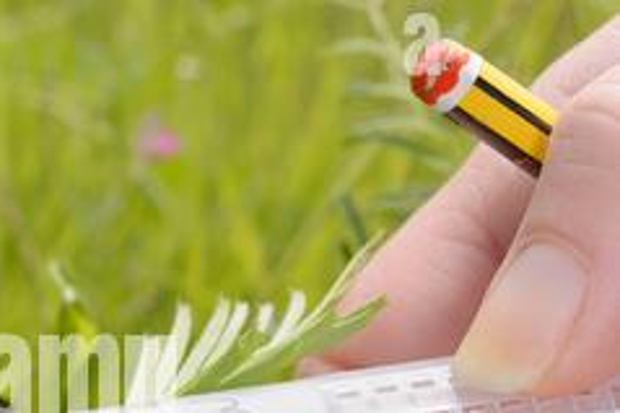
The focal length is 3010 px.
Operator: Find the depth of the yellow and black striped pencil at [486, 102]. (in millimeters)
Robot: The yellow and black striped pencil at [486, 102] sits about 317 mm away.
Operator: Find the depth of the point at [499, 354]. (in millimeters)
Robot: The point at [499, 354] sits about 320 mm away.
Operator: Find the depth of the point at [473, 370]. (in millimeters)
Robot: The point at [473, 370] sits about 320 mm away.
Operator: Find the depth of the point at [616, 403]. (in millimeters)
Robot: The point at [616, 403] sits about 325 mm away.
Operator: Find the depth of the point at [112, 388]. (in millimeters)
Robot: The point at [112, 388] sits about 338 mm away.
